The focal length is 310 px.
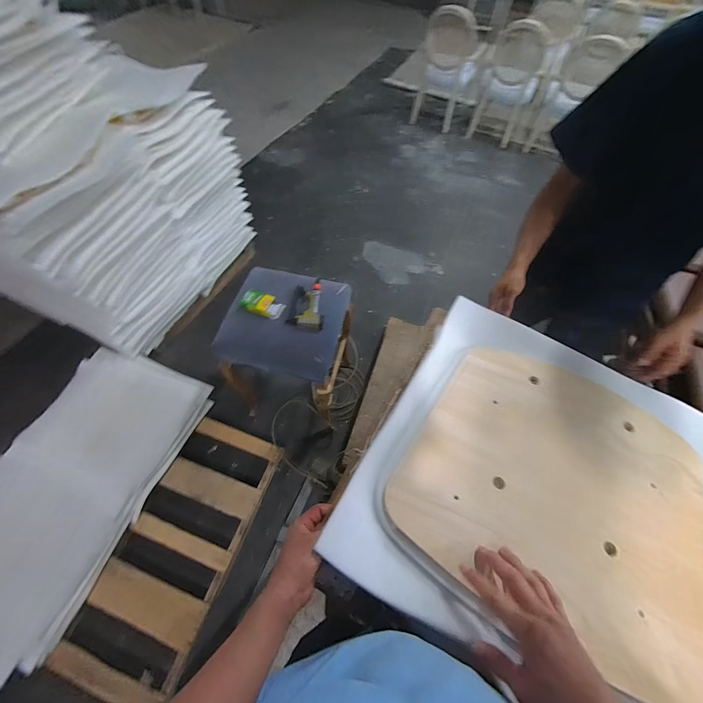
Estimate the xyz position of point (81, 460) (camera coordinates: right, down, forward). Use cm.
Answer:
(-117.1, 47.3, 134.9)

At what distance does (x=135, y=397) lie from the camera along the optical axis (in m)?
1.511

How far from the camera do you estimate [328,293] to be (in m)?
1.241

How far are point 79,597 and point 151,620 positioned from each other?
0.944 ft

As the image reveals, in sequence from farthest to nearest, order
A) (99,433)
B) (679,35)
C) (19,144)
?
(99,433) > (19,144) > (679,35)

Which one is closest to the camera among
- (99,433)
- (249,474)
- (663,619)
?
(663,619)

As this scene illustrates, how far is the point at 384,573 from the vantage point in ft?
1.476

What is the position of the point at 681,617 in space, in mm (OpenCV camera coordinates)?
(452, 365, 426)

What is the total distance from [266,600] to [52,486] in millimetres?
1437

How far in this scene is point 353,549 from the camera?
0.459 metres

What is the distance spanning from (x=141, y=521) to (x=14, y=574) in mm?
388

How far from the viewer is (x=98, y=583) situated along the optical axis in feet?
3.986

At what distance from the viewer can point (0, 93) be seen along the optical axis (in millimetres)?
974

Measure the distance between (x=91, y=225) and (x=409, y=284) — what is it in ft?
5.817

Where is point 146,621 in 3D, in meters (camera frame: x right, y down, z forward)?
(-0.825, 1.086, 1.253)

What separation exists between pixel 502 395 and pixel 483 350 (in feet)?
0.314

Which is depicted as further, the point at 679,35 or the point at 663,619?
the point at 679,35

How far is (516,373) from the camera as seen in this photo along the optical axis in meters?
0.610

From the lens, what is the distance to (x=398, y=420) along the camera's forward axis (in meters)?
0.581

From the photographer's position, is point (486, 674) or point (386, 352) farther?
point (386, 352)

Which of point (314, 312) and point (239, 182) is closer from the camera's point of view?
point (314, 312)

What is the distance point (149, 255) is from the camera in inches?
57.35

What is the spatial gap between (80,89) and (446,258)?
2.336m
